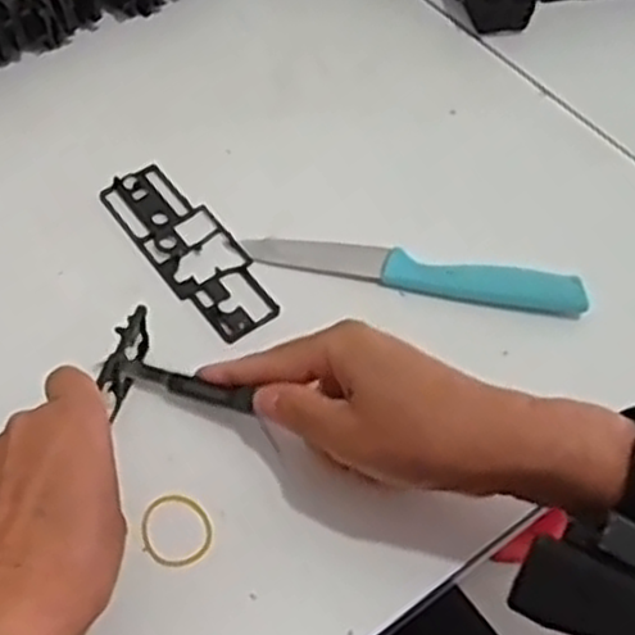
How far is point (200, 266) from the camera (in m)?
0.497
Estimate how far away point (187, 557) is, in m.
0.410
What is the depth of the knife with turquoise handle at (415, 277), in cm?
48.7
